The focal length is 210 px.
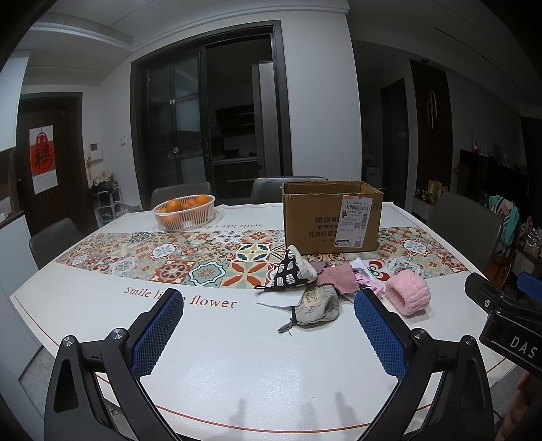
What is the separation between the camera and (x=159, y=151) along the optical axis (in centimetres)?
178.2

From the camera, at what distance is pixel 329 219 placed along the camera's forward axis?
0.45m

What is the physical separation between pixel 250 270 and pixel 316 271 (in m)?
0.15

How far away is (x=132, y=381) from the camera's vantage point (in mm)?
41

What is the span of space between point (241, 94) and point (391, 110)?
2596 mm

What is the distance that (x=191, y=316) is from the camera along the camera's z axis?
0.32 meters

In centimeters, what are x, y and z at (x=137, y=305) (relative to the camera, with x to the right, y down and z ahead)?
(-26.5, 15.0, 34.0)

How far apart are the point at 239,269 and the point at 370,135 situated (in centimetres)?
384.0

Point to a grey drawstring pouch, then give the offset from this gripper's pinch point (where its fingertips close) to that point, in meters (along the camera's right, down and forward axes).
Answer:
(317, 307), offset (0.074, 0.082, 0.166)

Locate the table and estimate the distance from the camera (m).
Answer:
(237, 356), 0.249 m

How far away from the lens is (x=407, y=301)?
260mm

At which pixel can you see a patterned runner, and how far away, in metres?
[203, 258], 0.509 metres

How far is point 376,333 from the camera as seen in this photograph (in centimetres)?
7.9

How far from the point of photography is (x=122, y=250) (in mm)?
576

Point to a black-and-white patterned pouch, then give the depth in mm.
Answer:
(291, 271), 343 mm

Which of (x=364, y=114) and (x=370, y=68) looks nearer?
(x=370, y=68)

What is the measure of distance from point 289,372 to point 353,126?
1.70 metres

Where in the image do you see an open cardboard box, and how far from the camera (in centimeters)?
(334, 217), 44.6 centimeters

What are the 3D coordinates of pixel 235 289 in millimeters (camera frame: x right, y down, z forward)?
(-64, 113, 391)

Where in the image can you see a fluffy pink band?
(408, 295)

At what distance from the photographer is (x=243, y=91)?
3083mm

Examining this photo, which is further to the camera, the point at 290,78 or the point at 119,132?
the point at 119,132
